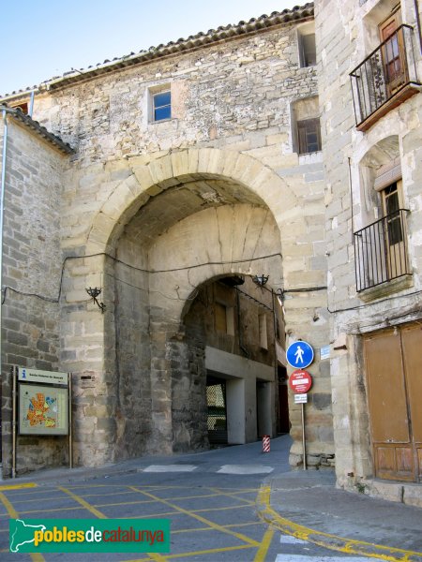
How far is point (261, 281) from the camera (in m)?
12.977
